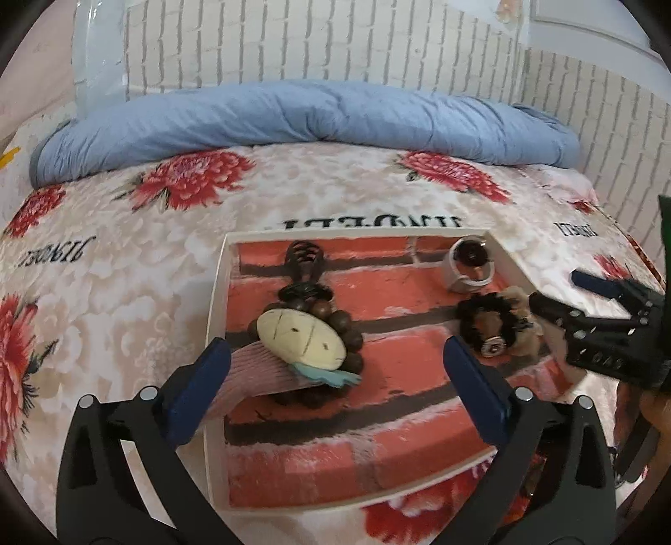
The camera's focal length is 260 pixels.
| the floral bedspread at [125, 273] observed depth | 0.227 m. |
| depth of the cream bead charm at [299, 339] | 0.148 m. |
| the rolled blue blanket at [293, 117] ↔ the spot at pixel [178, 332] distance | 0.515 m. |
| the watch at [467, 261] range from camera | 0.287 m. |
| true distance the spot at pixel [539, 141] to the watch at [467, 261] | 0.737 m. |
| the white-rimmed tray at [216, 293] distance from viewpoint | 0.191 m. |
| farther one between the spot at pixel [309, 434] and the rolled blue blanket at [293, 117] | The rolled blue blanket at [293, 117]. |
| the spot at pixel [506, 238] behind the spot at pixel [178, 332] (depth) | 0.165 m. |
